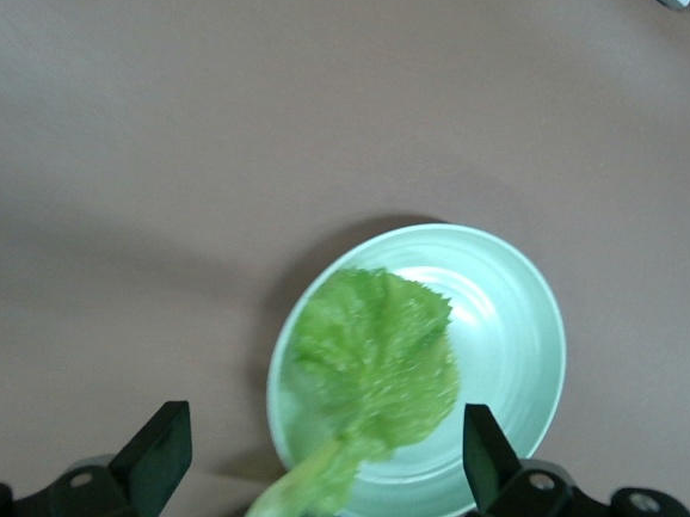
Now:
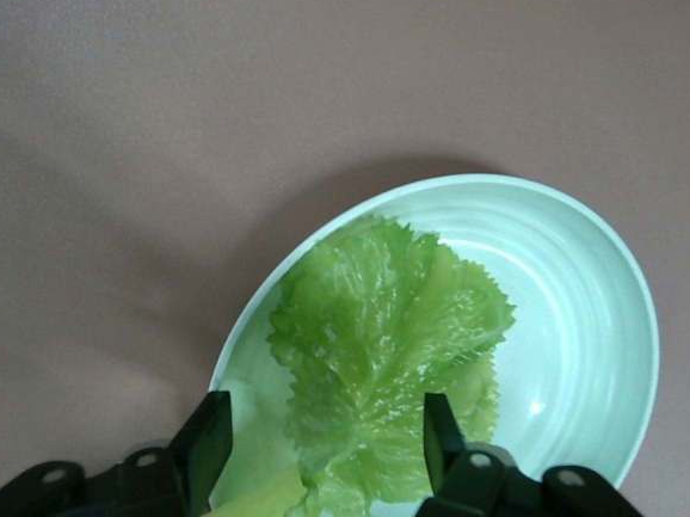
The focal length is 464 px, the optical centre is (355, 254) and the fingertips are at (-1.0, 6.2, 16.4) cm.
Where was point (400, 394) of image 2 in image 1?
[388, 374]
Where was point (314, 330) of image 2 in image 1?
[321, 348]
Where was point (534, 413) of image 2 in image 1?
[487, 364]
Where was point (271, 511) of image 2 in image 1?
[324, 460]
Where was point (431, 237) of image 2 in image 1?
[382, 270]
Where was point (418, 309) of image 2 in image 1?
[385, 318]
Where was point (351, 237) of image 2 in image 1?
[327, 288]
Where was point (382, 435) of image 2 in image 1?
[383, 403]
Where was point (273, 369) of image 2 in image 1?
[303, 377]
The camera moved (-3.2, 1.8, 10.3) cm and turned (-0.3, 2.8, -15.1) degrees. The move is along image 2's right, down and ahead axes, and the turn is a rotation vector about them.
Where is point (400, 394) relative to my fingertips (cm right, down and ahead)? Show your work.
In image 1: (388, 374)
Lens distortion: small
Without the rotation = (388, 374) rotated by (0.3, -2.8, 15.1) degrees = (334, 373)
Disparity in x = 334 − 400 = -66 px
Pixels from centre = 334 − 355 = -21 px
Depth = (focal length × move right − pixels from centre × move ahead) / disparity = (464 × (-3.2) − (-21) × 10.3) / (-66) = (-1484.8 − (-216.3)) / (-66) = -1268.5 / (-66) = 19.2 cm
Right of the camera = (x − centre x) × depth / focal length = (400 − 355) × 19.2 / 464 = 1.9 cm
Down from the camera = (y − centre y) × depth / focal length = (394 − 254) × 19.2 / 464 = 5.8 cm
Offset = (right, down, depth) − fingertips = (1.9, 5.8, 19.2) − (-1.0, 6.2, 16.4) = (2.9, -0.4, 2.8) cm
If I closed now, would that point be between the fingertips? no
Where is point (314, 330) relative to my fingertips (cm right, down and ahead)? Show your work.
In image 1: (321, 348)
Lens distortion: small
Without the rotation = (321, 348) rotated by (0.3, -2.8, 15.1) degrees = (275, 331)
Disparity in x = 275 − 314 = -39 px
Pixels from centre = 275 − 355 = -80 px
Depth = (focal length × move right − pixels from centre × move ahead) / disparity = (464 × (-3.2) − (-80) × 10.3) / (-39) = (-1484.8 − (-824)) / (-39) = -660.8 / (-39) = 16.9 cm
Right of the camera = (x − centre x) × depth / focal length = (314 − 355) × 16.9 / 464 = -1.5 cm
Down from the camera = (y − centre y) × depth / focal length = (330 − 254) × 16.9 / 464 = 2.8 cm
Offset = (right, down, depth) − fingertips = (-1.5, 2.8, 16.9) − (-1.0, 6.2, 16.4) = (-0.5, -3.4, 0.5) cm
If I closed now, would that point be between the fingertips? no
